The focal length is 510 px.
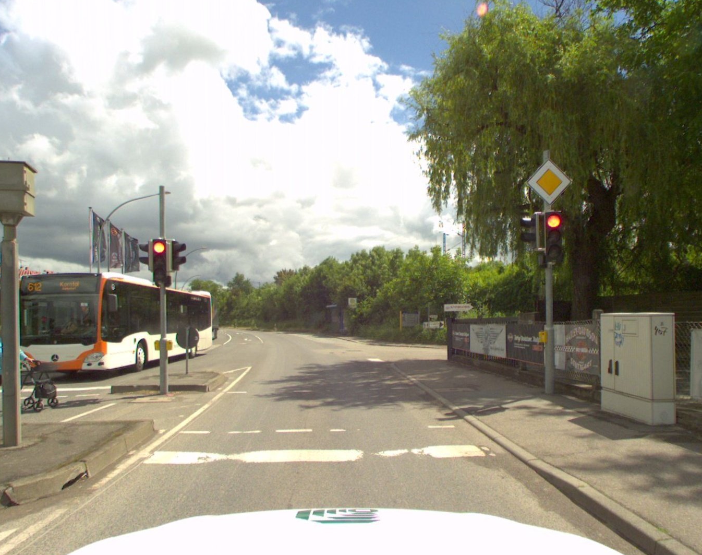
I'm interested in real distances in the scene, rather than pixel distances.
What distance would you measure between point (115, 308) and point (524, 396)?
10.7m

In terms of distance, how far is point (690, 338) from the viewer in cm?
609

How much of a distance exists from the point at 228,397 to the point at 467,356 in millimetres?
8617

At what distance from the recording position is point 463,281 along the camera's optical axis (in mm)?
37222

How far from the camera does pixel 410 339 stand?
1349 inches

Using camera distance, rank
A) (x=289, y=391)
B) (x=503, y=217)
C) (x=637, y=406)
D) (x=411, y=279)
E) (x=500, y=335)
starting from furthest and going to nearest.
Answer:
(x=411, y=279) → (x=503, y=217) → (x=500, y=335) → (x=289, y=391) → (x=637, y=406)

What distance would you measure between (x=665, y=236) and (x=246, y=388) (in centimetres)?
1416

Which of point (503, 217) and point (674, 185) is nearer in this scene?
point (674, 185)

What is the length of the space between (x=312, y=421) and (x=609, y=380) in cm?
424

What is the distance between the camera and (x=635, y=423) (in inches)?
248

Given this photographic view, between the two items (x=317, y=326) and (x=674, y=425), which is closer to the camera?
(x=674, y=425)

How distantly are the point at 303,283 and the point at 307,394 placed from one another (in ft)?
178

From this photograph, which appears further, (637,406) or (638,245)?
(638,245)

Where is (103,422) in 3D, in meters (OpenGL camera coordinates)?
(-3.34, -1.92, -6.54)

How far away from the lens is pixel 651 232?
55.5ft

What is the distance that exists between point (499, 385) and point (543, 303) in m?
11.9

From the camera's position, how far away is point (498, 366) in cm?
1250

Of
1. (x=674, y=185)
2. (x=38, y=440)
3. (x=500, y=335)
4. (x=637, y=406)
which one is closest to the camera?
(x=38, y=440)

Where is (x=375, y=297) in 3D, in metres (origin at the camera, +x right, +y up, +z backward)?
(2.12, -1.88, -46.36)

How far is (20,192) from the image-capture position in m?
5.35

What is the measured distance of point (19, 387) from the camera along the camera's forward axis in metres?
5.33

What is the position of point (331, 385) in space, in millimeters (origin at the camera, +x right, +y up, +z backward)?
(-452, -2441, -11382)

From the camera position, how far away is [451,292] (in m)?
36.4
